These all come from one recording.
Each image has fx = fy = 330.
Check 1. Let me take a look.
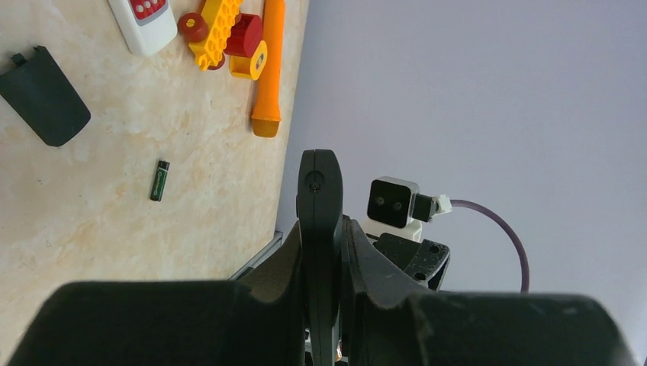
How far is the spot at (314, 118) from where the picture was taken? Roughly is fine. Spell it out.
Eighty-three centimetres
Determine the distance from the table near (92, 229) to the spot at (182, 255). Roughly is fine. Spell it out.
Sixteen centimetres
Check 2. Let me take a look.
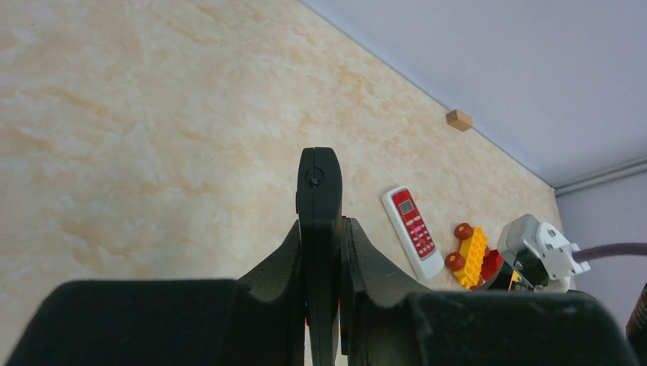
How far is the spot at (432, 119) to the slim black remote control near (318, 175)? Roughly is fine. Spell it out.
Fifty-eight centimetres
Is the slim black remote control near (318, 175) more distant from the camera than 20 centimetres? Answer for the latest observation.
No
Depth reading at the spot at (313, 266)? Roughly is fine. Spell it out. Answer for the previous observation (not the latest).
Ten centimetres
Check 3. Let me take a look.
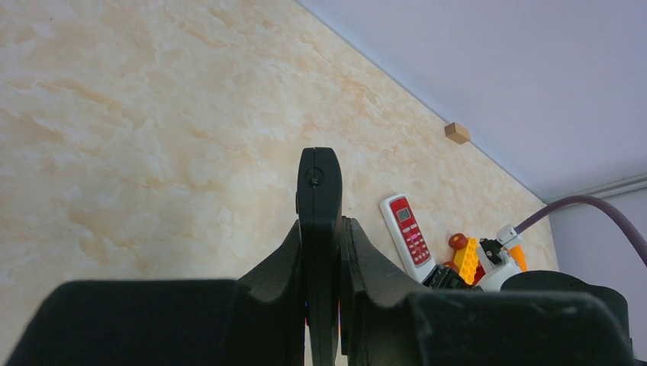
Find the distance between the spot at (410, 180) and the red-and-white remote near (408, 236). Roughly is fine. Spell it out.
Twelve centimetres
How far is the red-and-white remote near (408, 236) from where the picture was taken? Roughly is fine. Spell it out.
Forty-seven centimetres
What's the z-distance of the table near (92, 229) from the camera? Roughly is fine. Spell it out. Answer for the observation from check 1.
Twenty-eight centimetres
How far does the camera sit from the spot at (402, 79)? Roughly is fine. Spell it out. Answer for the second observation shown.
Sixty-two centimetres
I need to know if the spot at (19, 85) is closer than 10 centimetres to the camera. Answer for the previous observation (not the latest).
No
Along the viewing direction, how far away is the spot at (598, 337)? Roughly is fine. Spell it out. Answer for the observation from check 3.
Three centimetres
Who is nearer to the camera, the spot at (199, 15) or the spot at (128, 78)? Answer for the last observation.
The spot at (128, 78)
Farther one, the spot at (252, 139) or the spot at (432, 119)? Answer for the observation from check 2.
The spot at (432, 119)
